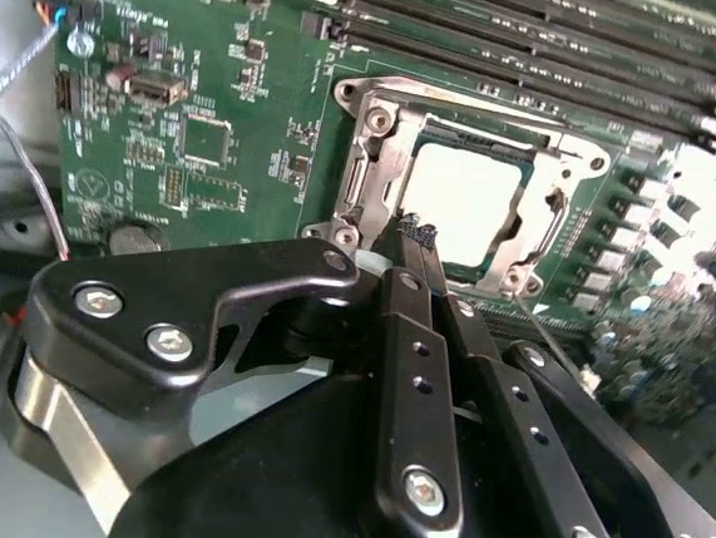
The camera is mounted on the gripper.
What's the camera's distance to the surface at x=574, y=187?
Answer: I'd say 18.0 centimeters.
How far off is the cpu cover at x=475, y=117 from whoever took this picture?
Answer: That's 17.2 centimeters.
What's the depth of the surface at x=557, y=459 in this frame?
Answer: That's 7.9 centimeters.
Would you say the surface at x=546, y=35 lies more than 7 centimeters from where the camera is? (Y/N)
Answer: Y
